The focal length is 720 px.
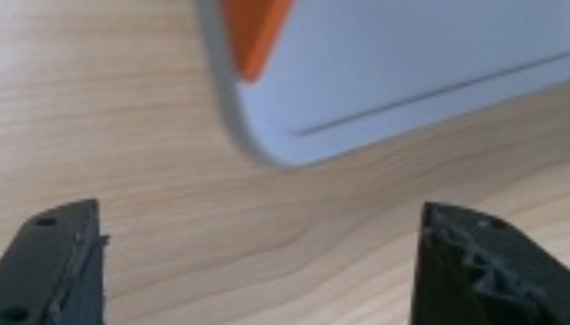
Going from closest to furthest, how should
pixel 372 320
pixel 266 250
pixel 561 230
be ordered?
1. pixel 266 250
2. pixel 372 320
3. pixel 561 230

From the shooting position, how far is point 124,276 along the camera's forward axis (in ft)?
0.675

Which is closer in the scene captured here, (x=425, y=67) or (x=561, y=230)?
(x=425, y=67)

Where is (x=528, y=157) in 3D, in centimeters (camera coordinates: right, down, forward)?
(10.1, -0.1, 32.1)

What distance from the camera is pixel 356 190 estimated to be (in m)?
0.262

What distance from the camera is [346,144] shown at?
0.810ft

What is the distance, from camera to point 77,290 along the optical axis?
3.34 inches

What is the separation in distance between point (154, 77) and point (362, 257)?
0.329ft

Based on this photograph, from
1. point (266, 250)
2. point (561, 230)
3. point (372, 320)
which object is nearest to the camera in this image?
point (266, 250)

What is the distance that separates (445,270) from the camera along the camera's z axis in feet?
0.323

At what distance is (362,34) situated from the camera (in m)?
0.258

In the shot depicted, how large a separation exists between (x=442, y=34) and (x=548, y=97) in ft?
0.254

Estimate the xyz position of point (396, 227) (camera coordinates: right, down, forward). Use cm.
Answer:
(4.0, 2.4, 27.3)

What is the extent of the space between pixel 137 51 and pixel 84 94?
0.072 ft

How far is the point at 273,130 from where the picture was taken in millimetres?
228

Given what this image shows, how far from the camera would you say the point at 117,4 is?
0.211 metres

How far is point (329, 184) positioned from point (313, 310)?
4.4cm

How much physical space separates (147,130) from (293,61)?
0.179 ft

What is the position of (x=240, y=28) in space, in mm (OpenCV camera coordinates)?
(-14, -38, 213)

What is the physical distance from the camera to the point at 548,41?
318 millimetres

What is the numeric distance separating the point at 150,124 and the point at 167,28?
0.098ft
